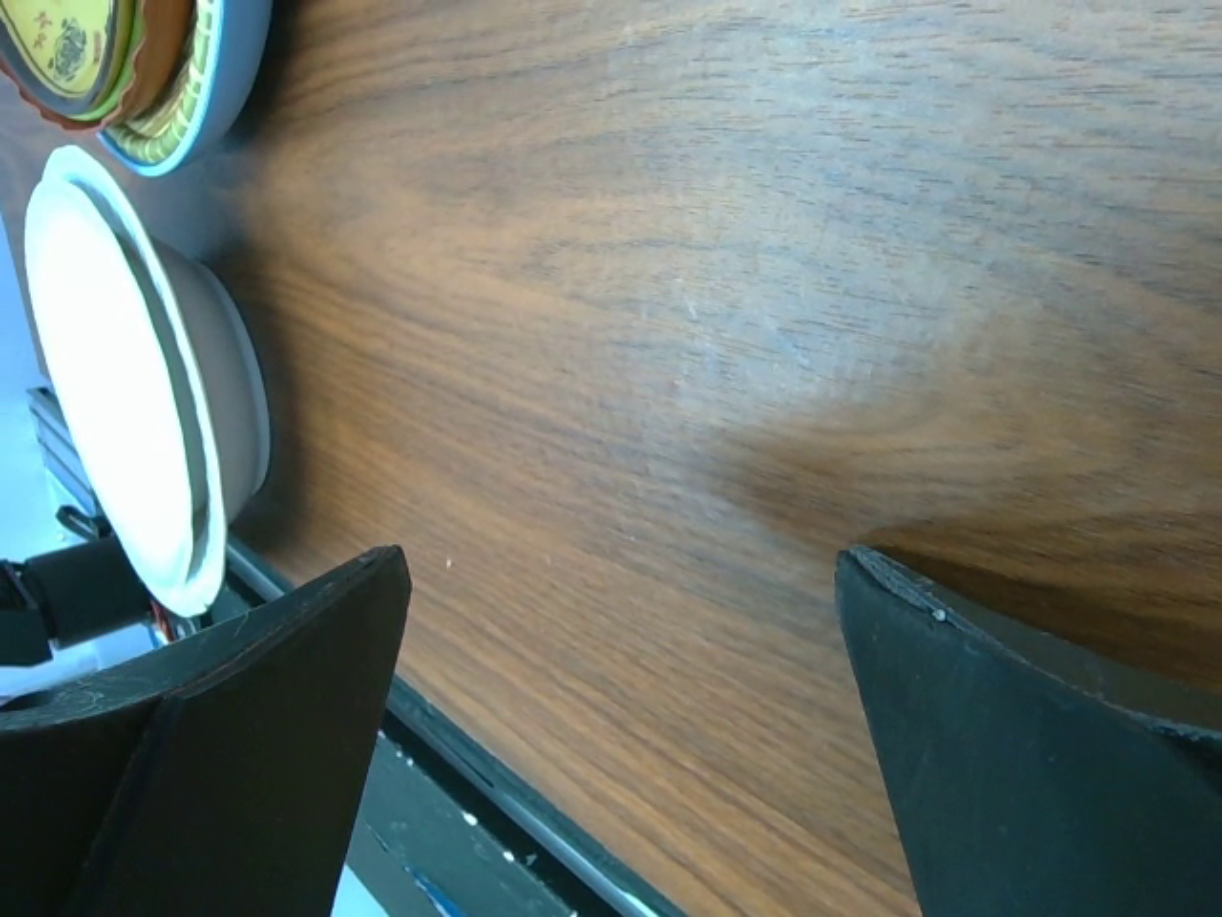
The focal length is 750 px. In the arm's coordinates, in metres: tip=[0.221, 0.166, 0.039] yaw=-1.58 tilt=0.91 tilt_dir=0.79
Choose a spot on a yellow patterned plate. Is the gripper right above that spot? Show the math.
Yellow patterned plate: at (77, 39)
Spot straight below the gripper: (715, 519)
Error right in the picture ≈ -0.263 m
Error up in the picture ≈ 0.134 m
Picture right, in the arm's axes = (cos(yaw), sin(yaw)) = (cos(-1.58), sin(-1.58)) = (-0.009, -1.000)
Picture up, in the arm's axes = (-sin(yaw), cos(yaw)) = (1.000, -0.009)
Move = error right * picture right + error up * picture up = -0.263 * (-0.009, -1.000) + 0.134 * (1.000, -0.009) = (0.136, 0.262) m
New position = tip + move = (0.221, 0.166) + (0.136, 0.262) = (0.357, 0.428) m
Distance to move = sqrt(0.136^2 + 0.262^2) = 0.295 m
Lined up (within 0.02 m)? 0.295 >= 0.02, so no
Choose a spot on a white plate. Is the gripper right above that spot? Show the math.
White plate: at (115, 363)
Spot straight below the gripper: (715, 519)
Error right in the picture ≈ -0.296 m
Error up in the picture ≈ 0.010 m
Picture right, in the arm's axes = (cos(yaw), sin(yaw)) = (cos(-1.58), sin(-1.58)) = (-0.009, -1.000)
Picture up, in the arm's axes = (-sin(yaw), cos(yaw)) = (1.000, -0.009)
Move = error right * picture right + error up * picture up = -0.296 * (-0.009, -1.000) + 0.010 * (1.000, -0.009) = (0.013, 0.296) m
New position = tip + move = (0.221, 0.166) + (0.013, 0.296) = (0.234, 0.462) m
Distance to move = sqrt(0.013^2 + 0.296^2) = 0.296 m
Lined up (within 0.02 m)? 0.296 >= 0.02, so no
